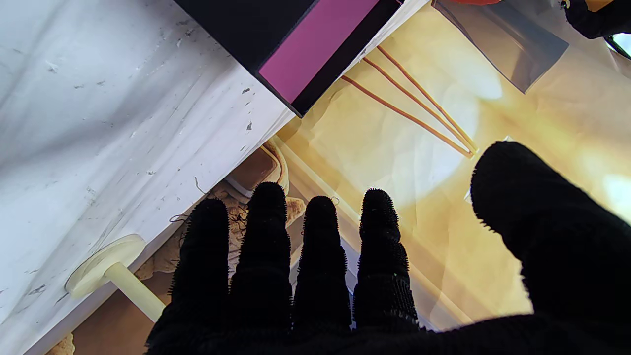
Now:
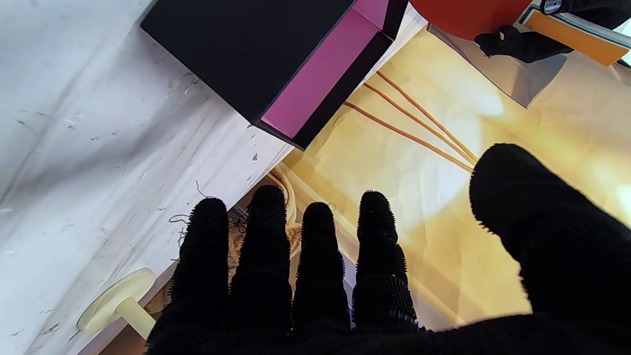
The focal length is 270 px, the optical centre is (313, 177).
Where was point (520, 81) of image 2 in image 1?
[520, 65]
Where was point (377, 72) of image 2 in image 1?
[379, 45]
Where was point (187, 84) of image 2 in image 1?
[179, 35]
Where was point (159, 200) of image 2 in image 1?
[149, 164]
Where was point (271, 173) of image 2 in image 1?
[264, 146]
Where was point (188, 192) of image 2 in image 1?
[179, 157]
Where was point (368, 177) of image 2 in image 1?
[362, 155]
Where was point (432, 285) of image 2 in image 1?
[418, 262]
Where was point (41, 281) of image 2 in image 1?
[25, 240]
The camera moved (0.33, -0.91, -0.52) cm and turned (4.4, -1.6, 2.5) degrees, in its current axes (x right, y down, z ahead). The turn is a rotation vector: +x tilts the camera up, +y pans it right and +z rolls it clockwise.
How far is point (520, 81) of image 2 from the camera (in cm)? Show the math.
In image 1: (520, 65)
Lens distortion: small
Without the rotation = (520, 65) rotated by (-4.4, 1.6, -2.5) degrees = (521, 78)
Shift in y = 78 - 81 = -3 px, too small to triangulate
Estimated depth ≈ 81.4 cm
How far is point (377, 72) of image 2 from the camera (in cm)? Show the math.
In image 1: (379, 45)
Lens distortion: small
Without the rotation = (379, 45) rotated by (-4.4, 1.6, -2.5) degrees = (379, 66)
Shift in y = 66 - 72 = -6 px, too small to triangulate
Estimated depth ≈ 73.8 cm
